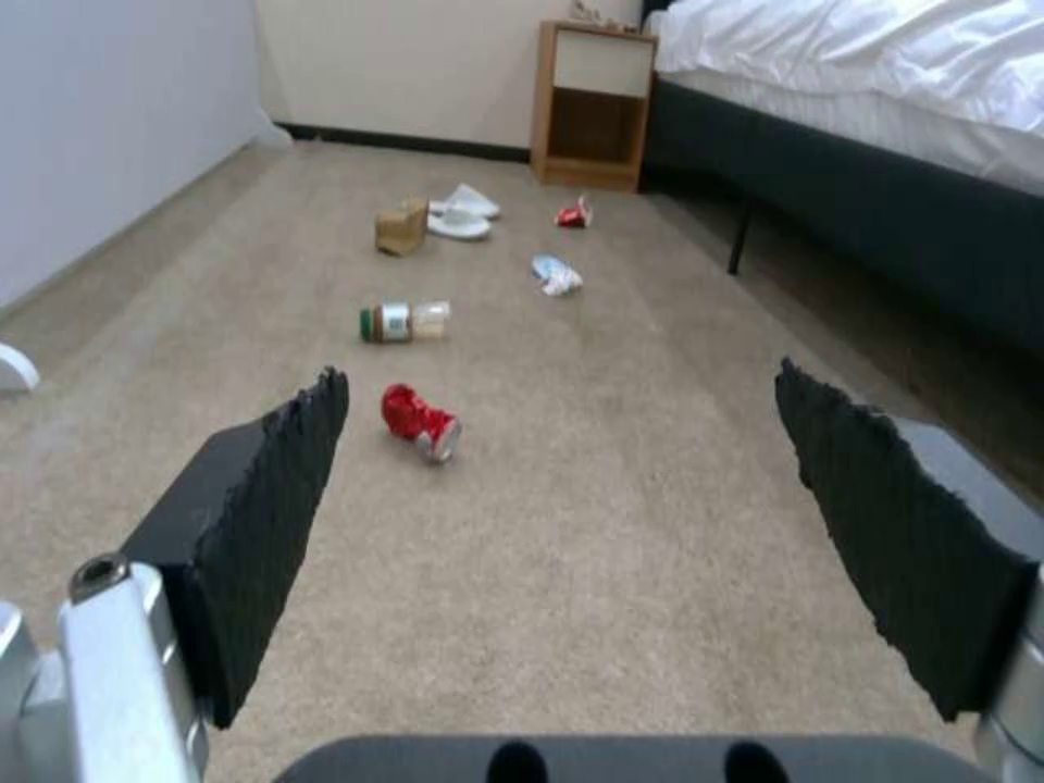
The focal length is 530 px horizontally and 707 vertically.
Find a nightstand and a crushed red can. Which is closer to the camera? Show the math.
Nightstand: pixel (593, 69), depth ≈ 194.9 cm
Crushed red can: pixel (430, 427), depth ≈ 72.5 cm
Depths: 72.5 < 194.9
Closer to the camera: crushed red can
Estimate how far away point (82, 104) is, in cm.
104.5
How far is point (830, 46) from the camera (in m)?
1.125
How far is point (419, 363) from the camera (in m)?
0.940
